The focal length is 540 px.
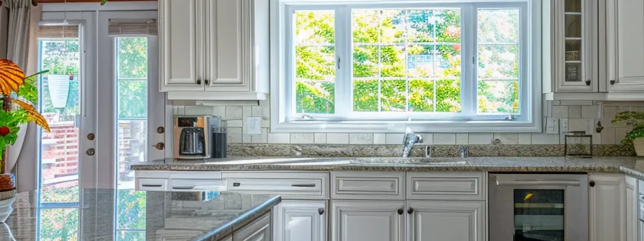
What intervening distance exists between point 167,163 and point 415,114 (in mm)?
1692

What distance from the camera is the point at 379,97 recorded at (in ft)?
13.2

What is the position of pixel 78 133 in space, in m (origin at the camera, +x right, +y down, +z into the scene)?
(-1.76, 0.10, 4.50)

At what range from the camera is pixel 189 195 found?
2.14 m

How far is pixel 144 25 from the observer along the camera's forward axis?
4347 millimetres

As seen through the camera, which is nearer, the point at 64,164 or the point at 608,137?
the point at 608,137

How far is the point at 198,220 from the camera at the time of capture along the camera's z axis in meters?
1.65

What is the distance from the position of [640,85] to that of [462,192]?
1.28 metres

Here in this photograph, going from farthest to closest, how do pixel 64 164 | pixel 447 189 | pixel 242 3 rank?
1. pixel 64 164
2. pixel 242 3
3. pixel 447 189

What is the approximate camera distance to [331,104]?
4096 mm

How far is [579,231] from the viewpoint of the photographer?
293 cm

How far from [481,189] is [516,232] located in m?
0.33

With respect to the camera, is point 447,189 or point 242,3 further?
point 242,3

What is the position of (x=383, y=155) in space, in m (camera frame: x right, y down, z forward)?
(0.46, 0.25, 3.90)

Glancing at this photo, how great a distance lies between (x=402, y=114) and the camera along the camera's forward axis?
3936 mm

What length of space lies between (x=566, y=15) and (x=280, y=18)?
2.01 metres

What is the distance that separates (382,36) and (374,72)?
269 mm

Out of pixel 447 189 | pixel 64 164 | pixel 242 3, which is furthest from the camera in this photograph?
pixel 64 164

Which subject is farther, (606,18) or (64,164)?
(64,164)

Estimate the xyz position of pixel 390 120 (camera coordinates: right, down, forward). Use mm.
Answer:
(524, -3, 3949)

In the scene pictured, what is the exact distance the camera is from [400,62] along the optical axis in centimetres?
397

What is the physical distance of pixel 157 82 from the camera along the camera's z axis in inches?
172

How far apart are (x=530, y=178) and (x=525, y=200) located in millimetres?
140
